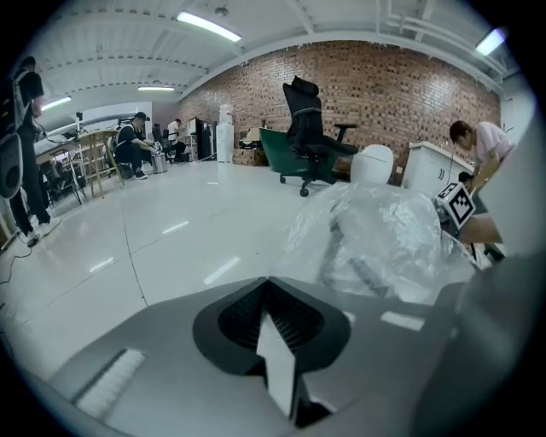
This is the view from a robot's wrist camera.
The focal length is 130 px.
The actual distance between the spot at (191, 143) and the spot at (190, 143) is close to 5 cm.
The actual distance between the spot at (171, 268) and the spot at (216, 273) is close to 15 cm.
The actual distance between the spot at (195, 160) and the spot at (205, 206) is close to 330 cm.
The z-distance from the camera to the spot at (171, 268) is 33 cm.
